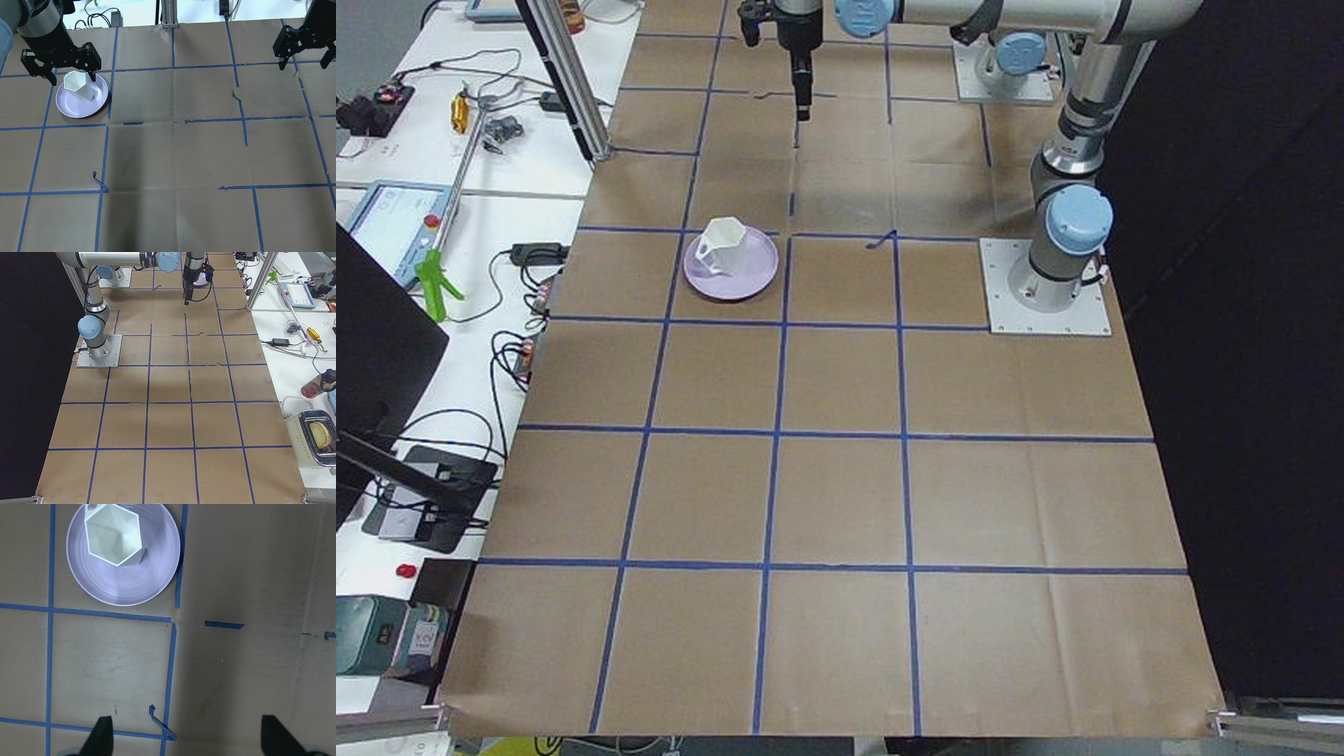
Operator: Quick check: fingertips to the cup at 114,537, along the approach axis, how far? (Unit: centimeters)
Robot: about 29.1 cm
Operator: Quick check: fingertips to the plate at 152,577, along the approach axis, how far? (Unit: centimeters)
Robot: about 29.7 cm
Operator: What lateral offset separates the cup at 114,537 from the gripper's fingertips? (Unit: centimeters)
Robot: 10.9 cm to the left
Operator: Determine the left-right offset of the plate at 152,577 from the fingertips. (Unit: centimeters)
Robot: 4.3 cm to the left
Operator: In the gripper's own frame, where vertically is the plate at 152,577 compared with the gripper's line of pointing? (Unit: centimeters)
Robot: 12.4 cm up
